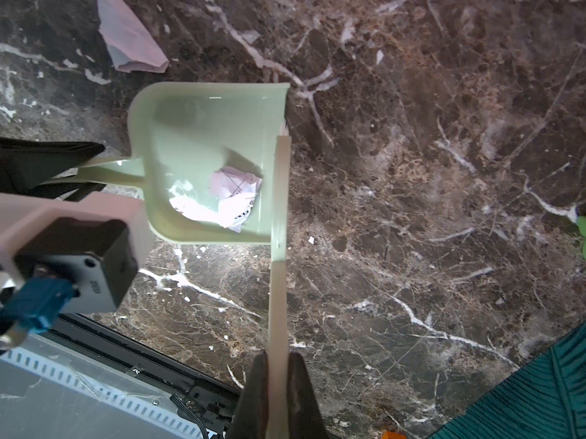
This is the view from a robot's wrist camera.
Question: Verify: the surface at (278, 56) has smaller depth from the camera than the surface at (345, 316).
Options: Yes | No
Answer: Yes

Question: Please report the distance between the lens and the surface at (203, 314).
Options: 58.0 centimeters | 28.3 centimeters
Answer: 28.3 centimeters

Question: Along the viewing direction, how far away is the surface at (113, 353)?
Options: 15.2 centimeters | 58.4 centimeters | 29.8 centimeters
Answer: 29.8 centimeters

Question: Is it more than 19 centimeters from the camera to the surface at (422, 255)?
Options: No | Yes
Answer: Yes

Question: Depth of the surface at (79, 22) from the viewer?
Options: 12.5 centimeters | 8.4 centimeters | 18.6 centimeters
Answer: 18.6 centimeters

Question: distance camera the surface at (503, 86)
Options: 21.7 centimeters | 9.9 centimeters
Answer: 21.7 centimeters

